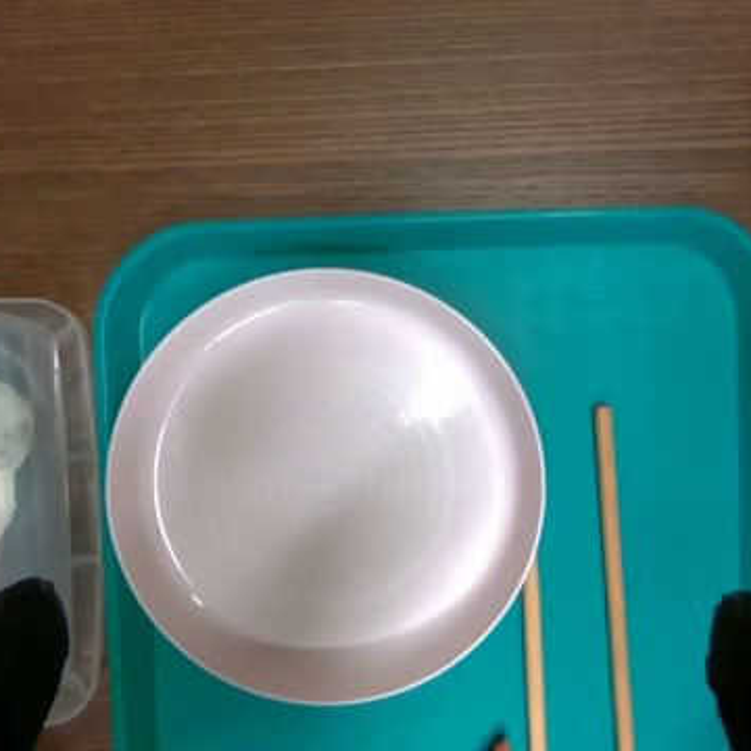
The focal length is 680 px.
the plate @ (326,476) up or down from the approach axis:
Down.
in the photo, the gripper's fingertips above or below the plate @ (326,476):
Below.
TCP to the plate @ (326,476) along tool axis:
7.2 in.
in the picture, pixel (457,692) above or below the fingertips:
Below.
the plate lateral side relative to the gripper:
Left.
